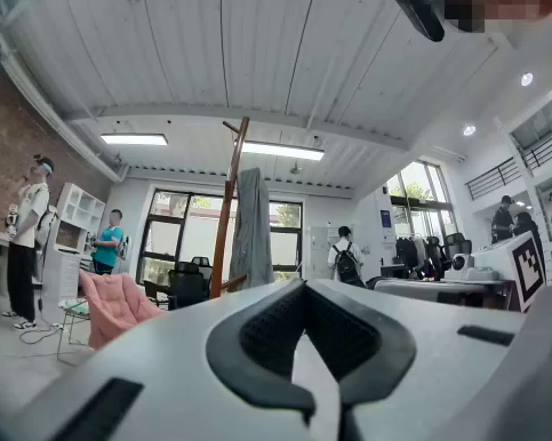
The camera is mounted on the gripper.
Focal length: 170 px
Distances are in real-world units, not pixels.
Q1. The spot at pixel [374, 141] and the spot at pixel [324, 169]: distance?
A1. 4.3 feet

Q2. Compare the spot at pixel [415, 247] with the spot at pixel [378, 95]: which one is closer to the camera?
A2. the spot at pixel [378, 95]

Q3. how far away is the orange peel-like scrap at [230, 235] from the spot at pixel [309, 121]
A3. not found

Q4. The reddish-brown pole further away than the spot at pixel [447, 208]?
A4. no

